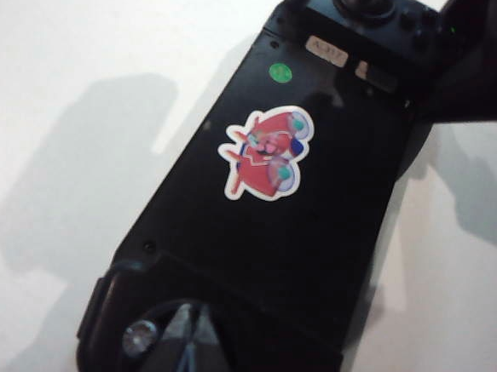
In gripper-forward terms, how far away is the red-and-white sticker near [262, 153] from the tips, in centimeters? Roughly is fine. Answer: Around 7 cm.
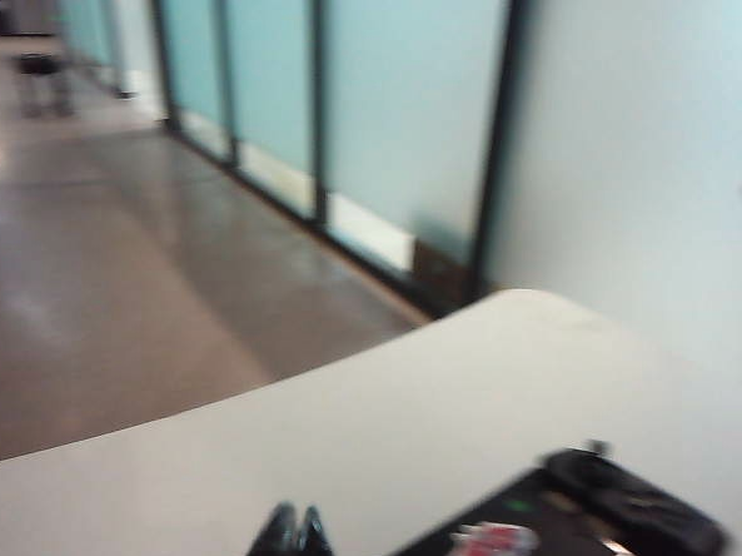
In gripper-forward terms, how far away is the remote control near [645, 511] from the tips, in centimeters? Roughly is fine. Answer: Around 17 cm.
